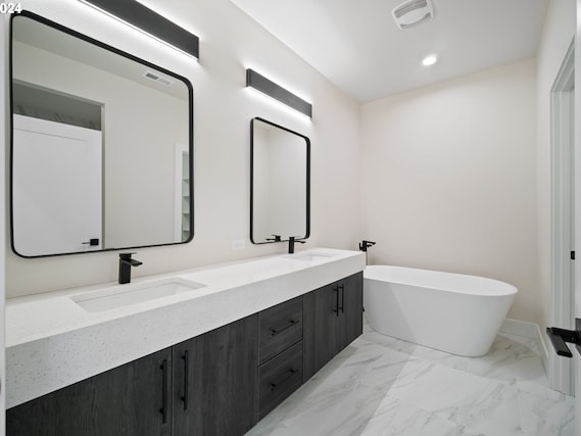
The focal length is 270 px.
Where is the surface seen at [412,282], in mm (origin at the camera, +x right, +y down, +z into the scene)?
(1384, 731, 3050)

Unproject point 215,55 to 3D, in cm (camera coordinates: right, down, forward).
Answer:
(-52, -115, 196)

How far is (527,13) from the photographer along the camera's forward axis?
6.76 feet

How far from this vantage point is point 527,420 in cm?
162

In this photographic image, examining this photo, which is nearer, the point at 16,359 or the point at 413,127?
the point at 16,359

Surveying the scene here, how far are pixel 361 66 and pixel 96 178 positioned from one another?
8.62 ft

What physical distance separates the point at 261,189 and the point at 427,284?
84.3 inches

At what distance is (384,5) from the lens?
2.01m

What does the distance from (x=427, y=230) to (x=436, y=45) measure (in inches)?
75.5

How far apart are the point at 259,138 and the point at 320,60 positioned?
117 centimetres

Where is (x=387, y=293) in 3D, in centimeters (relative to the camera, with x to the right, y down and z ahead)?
(97, 75, 269)

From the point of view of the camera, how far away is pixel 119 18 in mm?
1476

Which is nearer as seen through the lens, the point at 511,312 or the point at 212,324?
the point at 212,324

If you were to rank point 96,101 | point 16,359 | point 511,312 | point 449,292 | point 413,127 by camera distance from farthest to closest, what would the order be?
point 413,127 → point 511,312 → point 449,292 → point 96,101 → point 16,359

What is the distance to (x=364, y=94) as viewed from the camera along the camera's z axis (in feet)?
11.4

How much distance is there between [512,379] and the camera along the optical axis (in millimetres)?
2021

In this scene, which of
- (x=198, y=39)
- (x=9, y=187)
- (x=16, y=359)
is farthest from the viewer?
(x=198, y=39)

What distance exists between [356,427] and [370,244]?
2022 millimetres

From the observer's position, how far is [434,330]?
246cm

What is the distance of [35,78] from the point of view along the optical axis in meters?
1.27

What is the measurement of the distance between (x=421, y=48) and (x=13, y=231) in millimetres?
3166

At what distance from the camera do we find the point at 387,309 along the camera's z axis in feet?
8.90
